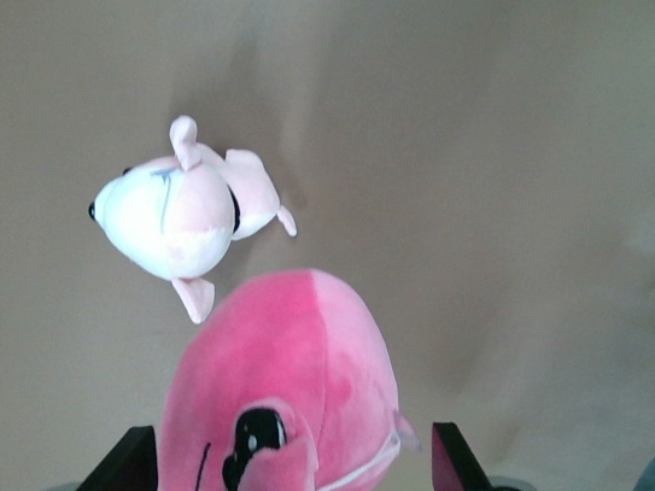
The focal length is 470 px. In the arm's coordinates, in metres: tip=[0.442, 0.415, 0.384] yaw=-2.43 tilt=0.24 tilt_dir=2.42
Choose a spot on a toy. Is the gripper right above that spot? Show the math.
Toy: at (173, 214)
Going straight down, the gripper lands at: (295, 384)
Error right in the picture ≈ -0.096 m
Error up in the picture ≈ 0.025 m
Picture right, in the arm's axes = (cos(yaw), sin(yaw)) = (cos(-2.43), sin(-2.43)) = (-0.757, -0.653)
Picture up, in the arm's axes = (-sin(yaw), cos(yaw)) = (0.653, -0.757)
Move = error right · picture right + error up · picture up = -0.096 · (-0.757, -0.653) + 0.025 · (0.653, -0.757) = (0.089, 0.044) m
Goal = tip + move = (0.442, 0.415) + (0.089, 0.044) = (0.531, 0.459) m
Distance to move = √(0.089² + 0.044²) = 0.099 m
Lined up (within 0.02 m)? 0.099 ≥ 0.02, so no
